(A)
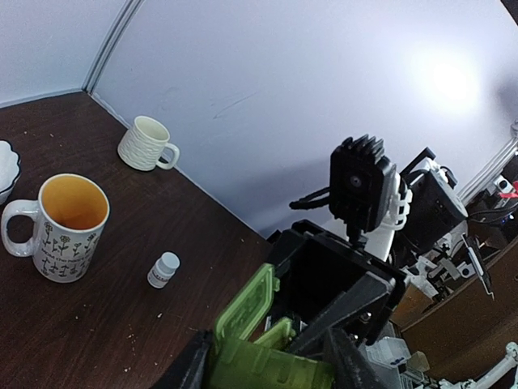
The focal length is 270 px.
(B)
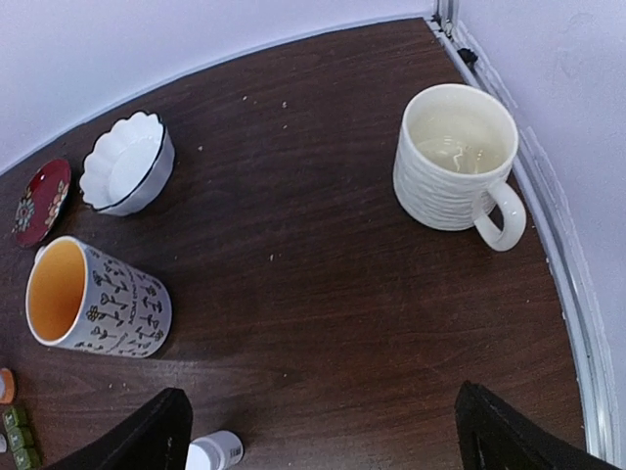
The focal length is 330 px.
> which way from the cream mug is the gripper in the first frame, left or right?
right
